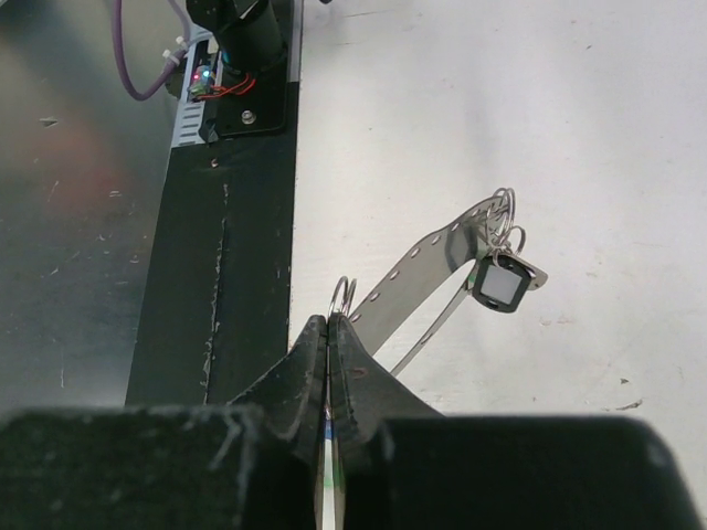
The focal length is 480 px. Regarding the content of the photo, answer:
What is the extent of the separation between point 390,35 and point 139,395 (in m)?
0.407

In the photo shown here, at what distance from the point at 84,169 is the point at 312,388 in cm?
47.0

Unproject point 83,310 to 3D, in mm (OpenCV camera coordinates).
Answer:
(-231, 39, 396)

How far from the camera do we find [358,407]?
0.078 m

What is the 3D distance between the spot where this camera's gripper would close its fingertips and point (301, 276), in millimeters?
236

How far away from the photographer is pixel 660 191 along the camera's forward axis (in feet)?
1.233

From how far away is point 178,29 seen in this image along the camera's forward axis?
0.550m

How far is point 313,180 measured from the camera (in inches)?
16.51

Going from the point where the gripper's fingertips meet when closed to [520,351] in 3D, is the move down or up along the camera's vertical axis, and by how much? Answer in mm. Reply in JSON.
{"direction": "down", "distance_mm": 42}

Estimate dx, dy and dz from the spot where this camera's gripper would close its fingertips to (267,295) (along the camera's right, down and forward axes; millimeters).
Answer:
(-61, 5, 232)

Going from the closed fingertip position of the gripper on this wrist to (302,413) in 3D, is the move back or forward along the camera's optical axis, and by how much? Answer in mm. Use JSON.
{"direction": "back", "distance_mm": 74}

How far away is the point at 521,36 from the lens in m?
0.458

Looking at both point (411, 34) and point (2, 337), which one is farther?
point (411, 34)

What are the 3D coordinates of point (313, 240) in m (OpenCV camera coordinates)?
(-0.034, -0.020, 0.395)

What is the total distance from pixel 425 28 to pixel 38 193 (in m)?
0.419

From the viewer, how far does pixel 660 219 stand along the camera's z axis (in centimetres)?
36.6

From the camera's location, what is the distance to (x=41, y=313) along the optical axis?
40.0 centimetres

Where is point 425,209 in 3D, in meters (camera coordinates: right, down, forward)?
(0.059, -0.045, 0.394)

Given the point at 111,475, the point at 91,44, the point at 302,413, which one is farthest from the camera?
the point at 91,44

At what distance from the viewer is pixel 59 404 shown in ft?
1.195

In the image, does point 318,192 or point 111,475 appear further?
point 318,192

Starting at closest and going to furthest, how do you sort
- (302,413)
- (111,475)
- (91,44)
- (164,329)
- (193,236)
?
(111,475) → (302,413) → (164,329) → (193,236) → (91,44)

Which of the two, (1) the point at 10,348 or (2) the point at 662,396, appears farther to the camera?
(1) the point at 10,348

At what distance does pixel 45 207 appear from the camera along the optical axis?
17.66 inches

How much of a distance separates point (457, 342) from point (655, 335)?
0.133 m

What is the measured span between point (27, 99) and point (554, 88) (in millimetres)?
550

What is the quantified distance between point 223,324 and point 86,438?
0.356 metres
